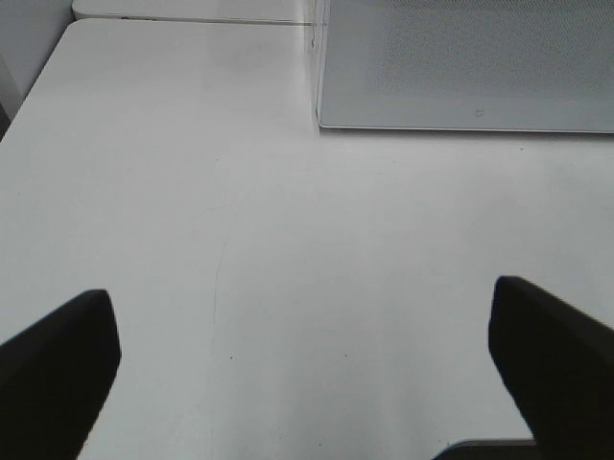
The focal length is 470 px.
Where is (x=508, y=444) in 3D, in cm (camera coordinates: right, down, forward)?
(14.5, 16.8, 34.0)

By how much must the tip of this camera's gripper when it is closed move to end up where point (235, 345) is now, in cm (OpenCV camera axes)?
(-5.5, 7.7, 25.5)

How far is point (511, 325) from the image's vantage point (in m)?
0.111

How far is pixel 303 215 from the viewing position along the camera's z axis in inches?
18.28

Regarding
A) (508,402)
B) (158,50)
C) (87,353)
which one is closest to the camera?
(87,353)

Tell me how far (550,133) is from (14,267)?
0.570 meters

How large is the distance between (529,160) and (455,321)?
0.751 ft

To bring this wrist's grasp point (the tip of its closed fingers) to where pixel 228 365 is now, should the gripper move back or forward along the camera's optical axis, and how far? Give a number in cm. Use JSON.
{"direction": "forward", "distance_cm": 24.5}

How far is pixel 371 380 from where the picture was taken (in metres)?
0.363

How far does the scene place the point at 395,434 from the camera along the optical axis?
0.340 m

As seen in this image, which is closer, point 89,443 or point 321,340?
point 89,443

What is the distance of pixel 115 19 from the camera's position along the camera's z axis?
0.679 meters

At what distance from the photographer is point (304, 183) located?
0.491 m

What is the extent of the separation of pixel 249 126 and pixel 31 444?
480 millimetres

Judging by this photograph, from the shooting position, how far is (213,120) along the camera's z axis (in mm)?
549

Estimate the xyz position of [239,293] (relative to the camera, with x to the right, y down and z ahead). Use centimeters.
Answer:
(-5.6, 7.3, 40.6)

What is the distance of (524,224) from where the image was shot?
1.530ft

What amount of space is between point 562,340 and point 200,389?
31.0 centimetres

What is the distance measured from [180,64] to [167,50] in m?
0.039

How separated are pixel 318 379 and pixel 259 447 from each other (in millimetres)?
63

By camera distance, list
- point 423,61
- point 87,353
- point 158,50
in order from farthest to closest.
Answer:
1. point 158,50
2. point 423,61
3. point 87,353

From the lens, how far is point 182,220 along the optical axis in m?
0.454

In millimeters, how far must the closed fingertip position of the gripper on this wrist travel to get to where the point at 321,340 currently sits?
272

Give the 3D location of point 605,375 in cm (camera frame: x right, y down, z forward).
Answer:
(5.1, 2.8, 8.0)

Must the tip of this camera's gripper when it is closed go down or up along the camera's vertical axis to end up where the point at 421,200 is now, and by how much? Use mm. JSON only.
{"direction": "up", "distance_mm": 40}

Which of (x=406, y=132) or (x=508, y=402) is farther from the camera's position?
(x=406, y=132)
